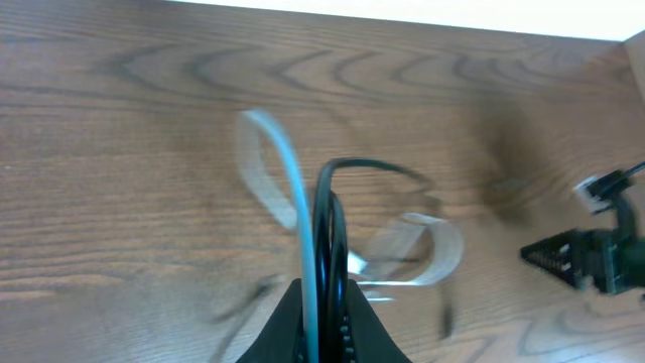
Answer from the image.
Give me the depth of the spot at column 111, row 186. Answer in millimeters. 363 mm
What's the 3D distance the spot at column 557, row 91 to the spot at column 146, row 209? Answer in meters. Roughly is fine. 0.78 m
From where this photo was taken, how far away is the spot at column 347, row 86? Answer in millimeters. 498 mm
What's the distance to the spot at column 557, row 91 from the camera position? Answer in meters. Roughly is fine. 0.67 m
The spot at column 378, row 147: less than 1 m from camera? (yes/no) Yes
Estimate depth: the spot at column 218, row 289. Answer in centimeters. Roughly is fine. 38 cm
